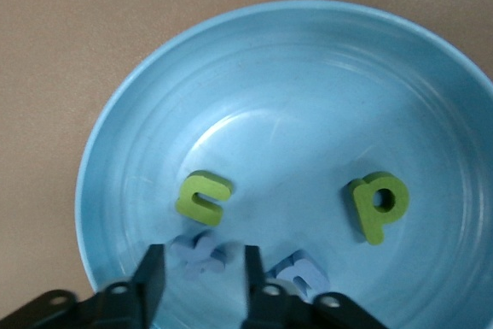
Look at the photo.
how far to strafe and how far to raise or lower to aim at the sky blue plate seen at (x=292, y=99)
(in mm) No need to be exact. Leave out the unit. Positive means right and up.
42, 87

